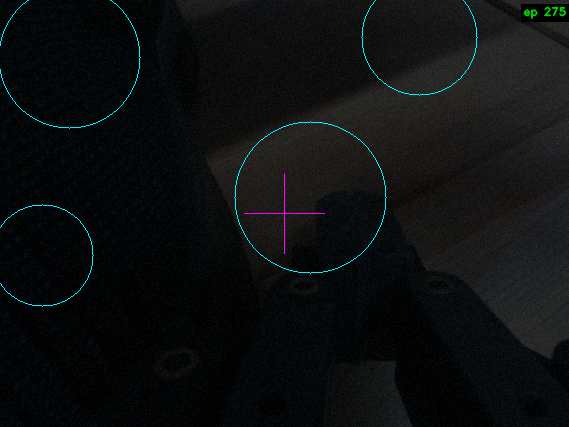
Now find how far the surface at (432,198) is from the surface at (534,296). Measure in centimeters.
roughly 4.1 cm
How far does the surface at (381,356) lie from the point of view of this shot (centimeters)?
roughly 8.2 cm
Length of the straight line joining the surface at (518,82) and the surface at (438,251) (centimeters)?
roughly 9.5 cm
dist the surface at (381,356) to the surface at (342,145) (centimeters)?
roughly 8.5 cm
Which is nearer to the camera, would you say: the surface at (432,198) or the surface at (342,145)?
the surface at (432,198)
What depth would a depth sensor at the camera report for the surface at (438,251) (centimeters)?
roughly 11.3 cm
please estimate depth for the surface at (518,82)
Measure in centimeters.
roughly 15.6 cm
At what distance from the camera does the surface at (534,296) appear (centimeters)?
roughly 10.6 cm
